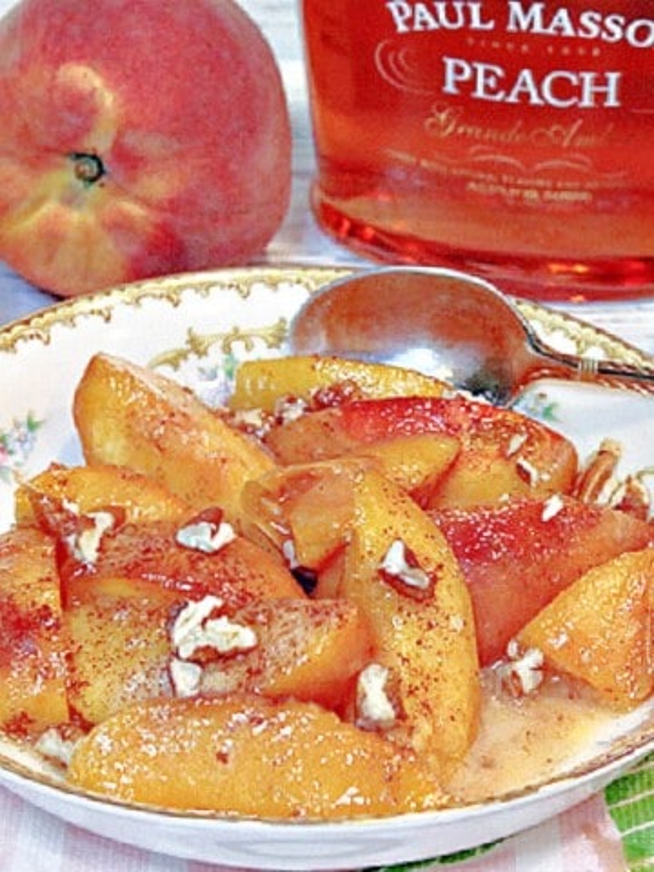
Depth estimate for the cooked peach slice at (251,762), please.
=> 46.8 centimetres
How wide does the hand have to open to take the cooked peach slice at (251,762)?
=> 2.2 centimetres
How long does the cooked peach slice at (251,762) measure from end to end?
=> 6.5 centimetres
